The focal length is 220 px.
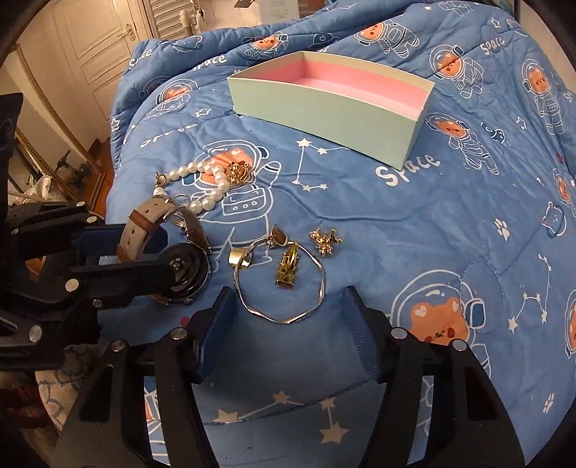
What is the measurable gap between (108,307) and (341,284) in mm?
118

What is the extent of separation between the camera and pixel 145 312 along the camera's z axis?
11.1 centimetres

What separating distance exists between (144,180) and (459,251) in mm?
268

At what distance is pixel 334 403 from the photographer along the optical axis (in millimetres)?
83

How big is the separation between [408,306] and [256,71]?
0.284 meters

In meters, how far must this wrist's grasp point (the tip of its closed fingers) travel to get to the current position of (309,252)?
0.027

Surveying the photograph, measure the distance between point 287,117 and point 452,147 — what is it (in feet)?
0.590

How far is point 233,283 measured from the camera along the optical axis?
0.398 ft

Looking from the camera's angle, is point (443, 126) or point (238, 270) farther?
point (443, 126)

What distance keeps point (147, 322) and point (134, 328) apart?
0.49 inches

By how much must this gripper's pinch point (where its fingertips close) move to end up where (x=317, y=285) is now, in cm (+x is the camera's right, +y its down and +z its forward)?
(1.5, -0.7, -1.1)

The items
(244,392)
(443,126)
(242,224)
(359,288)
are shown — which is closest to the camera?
(244,392)

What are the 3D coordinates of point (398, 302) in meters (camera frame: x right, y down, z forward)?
(0.063, 0.040, 0.110)

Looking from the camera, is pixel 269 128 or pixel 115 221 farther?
pixel 269 128

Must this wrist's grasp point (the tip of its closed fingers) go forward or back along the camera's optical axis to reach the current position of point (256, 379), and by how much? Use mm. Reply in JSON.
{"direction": "back", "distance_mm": 39}

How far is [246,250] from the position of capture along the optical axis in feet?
0.434

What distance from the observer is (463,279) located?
11.1 cm

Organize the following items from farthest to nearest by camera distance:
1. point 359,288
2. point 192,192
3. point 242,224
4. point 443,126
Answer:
point 443,126 → point 192,192 → point 242,224 → point 359,288

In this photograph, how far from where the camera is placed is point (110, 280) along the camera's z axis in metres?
0.071

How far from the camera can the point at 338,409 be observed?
0.081m

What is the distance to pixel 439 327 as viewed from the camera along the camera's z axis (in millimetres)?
99

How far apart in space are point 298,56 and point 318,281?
316mm

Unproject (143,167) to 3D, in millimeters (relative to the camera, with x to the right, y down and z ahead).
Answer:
(-147, -67, 185)

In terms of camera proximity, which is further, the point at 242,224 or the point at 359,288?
the point at 242,224

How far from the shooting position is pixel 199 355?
0.217ft

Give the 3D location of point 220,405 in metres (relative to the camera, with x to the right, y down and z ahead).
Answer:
(-0.034, 0.087, 0.082)

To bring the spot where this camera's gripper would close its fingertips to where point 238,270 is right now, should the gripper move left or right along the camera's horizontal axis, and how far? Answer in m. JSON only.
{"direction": "left", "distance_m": 0.029}
